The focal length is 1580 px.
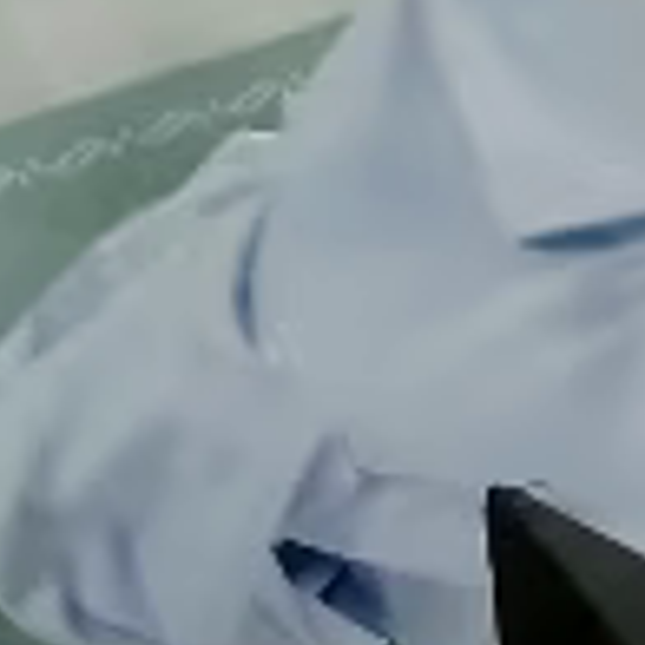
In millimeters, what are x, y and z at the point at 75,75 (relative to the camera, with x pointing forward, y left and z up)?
(529, 83, 84)

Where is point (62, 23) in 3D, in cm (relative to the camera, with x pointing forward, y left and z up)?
(53.1, 8.8, 10.2)

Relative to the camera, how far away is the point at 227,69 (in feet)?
1.815

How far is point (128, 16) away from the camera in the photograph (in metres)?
0.541

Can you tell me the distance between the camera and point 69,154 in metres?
0.523

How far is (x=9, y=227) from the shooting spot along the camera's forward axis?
1.673 feet

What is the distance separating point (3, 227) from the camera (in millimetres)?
509

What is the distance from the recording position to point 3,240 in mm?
508

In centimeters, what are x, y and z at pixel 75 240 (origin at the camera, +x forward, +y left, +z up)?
(51.8, 8.1, 2.7)

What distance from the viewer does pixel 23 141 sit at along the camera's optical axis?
0.517m

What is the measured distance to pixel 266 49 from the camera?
1.841 feet

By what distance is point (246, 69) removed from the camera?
55.7cm
